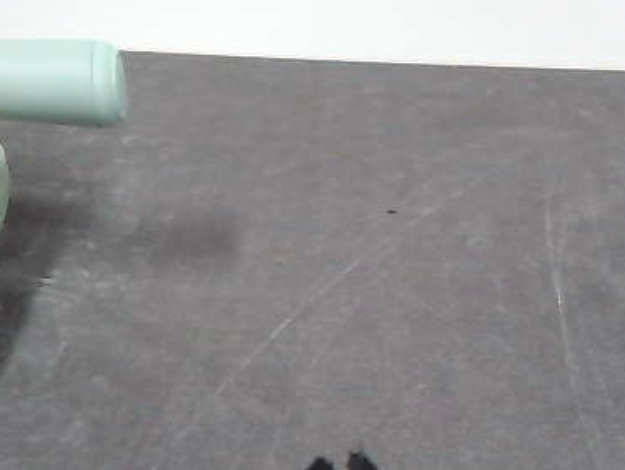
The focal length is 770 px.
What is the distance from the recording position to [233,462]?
0.906ft

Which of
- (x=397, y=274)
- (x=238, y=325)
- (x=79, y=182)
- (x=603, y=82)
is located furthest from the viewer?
(x=603, y=82)

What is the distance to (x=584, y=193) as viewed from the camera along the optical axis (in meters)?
0.49

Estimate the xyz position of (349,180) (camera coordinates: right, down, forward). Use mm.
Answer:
(23, -34, 489)

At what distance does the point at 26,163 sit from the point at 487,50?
1.365 feet

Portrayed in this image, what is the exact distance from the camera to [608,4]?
68.6 centimetres

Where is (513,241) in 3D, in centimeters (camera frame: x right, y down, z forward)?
(11.3, 0.4, 43.0)

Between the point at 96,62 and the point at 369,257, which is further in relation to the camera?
the point at 369,257

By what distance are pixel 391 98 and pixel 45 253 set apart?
328 mm

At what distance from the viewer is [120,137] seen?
1.737 feet

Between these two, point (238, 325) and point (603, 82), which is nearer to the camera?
point (238, 325)

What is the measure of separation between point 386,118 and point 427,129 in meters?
0.04

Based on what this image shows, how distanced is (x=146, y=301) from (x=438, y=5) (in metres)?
0.44

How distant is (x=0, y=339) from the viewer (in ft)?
1.09

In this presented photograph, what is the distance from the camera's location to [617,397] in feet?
1.04

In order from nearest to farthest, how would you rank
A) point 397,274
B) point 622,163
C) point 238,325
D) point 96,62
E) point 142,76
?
point 96,62 < point 238,325 < point 397,274 < point 622,163 < point 142,76

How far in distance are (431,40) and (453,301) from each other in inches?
15.25

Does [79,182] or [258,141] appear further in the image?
[258,141]

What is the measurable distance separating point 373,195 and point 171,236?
0.13 meters

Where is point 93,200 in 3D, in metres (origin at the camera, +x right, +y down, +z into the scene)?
(-0.125, -0.019, 0.447)

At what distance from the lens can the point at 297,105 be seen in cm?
60.0

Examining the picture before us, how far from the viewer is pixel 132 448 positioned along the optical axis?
28.0 centimetres

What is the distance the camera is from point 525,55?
707 mm
